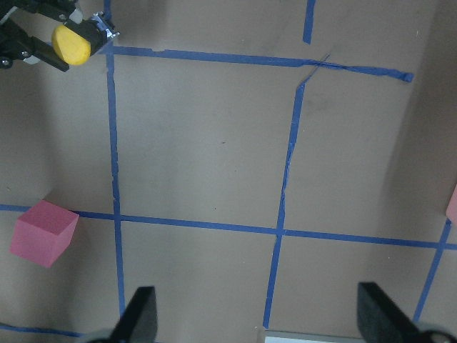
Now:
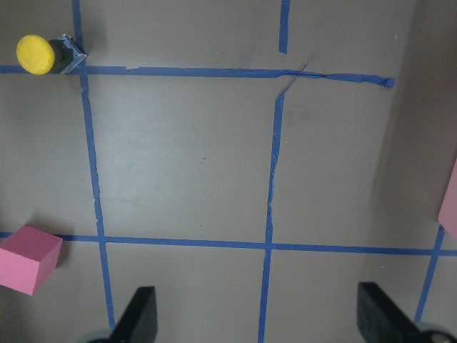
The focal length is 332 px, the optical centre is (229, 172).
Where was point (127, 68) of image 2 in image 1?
[153, 51]
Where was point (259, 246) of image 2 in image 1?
[270, 231]
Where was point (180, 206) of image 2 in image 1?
[196, 189]
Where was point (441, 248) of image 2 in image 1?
[447, 241]
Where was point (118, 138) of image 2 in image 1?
[140, 118]
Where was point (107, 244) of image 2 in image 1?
[122, 223]
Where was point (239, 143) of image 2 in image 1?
[258, 129]
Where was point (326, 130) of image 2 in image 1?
[343, 121]
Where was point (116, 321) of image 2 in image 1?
[125, 299]
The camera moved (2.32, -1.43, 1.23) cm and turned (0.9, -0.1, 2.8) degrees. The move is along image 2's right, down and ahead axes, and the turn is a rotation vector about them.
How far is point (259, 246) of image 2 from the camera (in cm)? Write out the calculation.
Same point in image 1: (270, 231)
Lens distortion: small
Corrected for the turn = (270, 231) rotated by (-0.9, 0.1, -2.8) degrees = (274, 234)
Disparity in x = 274 - 259 = 15 px
Pixels from centre = 274 - 229 = 45 px
Depth = (focal length * move right - pixels from centre * move ahead) / disparity = (332 * 2.32 - 45 * 1.23) / 15 = (770.24 - 55.35) / 15 = 714.89 / 15 = 47.7 cm
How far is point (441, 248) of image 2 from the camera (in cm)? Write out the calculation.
Same point in image 1: (447, 241)
Lens distortion: small
Corrected for the turn = (447, 241) rotated by (-0.9, 0.1, -2.8) degrees = (452, 236)
Disparity in y = 236 - 248 = -12 px
Pixels from centre = 236 - 172 = 64 px
Depth = (focal length * move down - pixels from centre * move ahead) / disparity = (332 * (-1.43) - 64 * 1.23) / (-12) = (-474.76 - 78.72) / (-12) = -553.48 / (-12) = 46.1 cm
